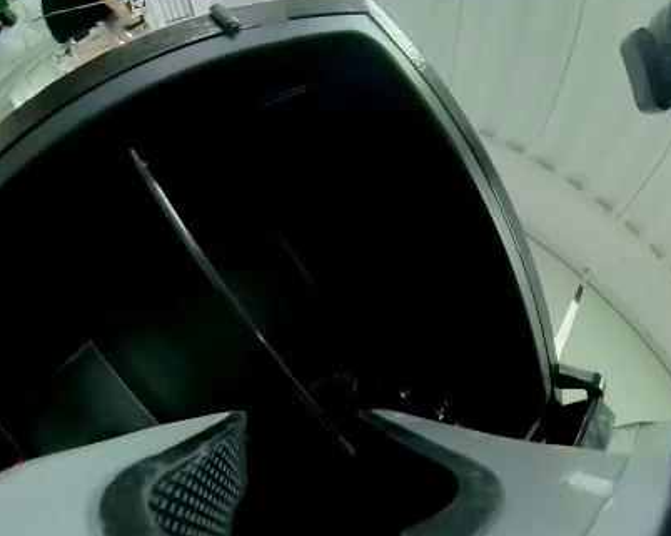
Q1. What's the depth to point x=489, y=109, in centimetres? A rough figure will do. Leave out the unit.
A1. 157

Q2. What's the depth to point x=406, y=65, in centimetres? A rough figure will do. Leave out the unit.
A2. 13

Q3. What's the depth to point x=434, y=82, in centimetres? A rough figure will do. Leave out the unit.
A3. 14

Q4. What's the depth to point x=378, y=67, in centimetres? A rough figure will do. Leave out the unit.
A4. 13

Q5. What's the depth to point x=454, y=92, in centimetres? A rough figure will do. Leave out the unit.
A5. 167

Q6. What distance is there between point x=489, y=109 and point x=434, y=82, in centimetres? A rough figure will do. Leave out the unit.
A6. 206

